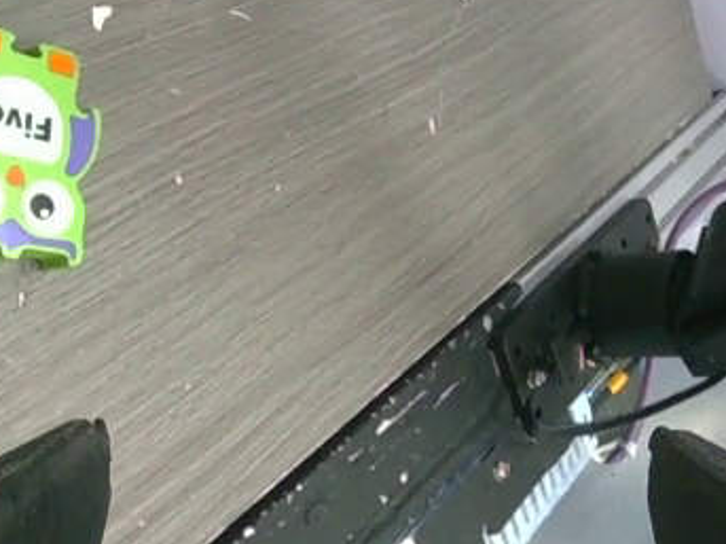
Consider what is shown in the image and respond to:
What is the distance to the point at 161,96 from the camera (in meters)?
0.35

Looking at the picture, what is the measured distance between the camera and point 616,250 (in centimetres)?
58.0

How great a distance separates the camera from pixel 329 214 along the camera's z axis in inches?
16.09

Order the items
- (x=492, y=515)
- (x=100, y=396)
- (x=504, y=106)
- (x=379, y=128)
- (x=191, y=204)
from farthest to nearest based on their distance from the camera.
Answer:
(x=504, y=106) → (x=492, y=515) → (x=379, y=128) → (x=191, y=204) → (x=100, y=396)

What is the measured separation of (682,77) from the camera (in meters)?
0.70

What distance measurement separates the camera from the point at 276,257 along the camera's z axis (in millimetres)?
385

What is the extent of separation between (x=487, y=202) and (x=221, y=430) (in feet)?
0.69

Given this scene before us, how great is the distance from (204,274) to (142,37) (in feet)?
0.30

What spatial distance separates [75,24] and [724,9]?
578mm

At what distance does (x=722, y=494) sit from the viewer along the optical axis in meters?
0.12

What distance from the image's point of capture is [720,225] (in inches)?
18.82

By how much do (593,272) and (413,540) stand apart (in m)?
0.20

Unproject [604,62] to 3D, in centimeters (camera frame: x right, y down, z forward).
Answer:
(15.9, -13.7, 60.6)

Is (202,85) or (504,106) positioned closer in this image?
(202,85)

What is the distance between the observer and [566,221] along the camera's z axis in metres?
0.56

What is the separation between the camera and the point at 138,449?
0.33m

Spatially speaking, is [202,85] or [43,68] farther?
[202,85]

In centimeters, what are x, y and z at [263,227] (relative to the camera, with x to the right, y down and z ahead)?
(-4.1, -1.8, 38.1)

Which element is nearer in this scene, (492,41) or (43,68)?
(43,68)

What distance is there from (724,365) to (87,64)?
34.8 centimetres

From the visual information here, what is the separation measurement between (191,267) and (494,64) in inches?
9.32

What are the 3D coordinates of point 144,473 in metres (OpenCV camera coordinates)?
(-0.079, 0.074, 0.332)

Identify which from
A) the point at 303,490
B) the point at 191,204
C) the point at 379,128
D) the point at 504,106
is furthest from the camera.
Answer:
the point at 504,106
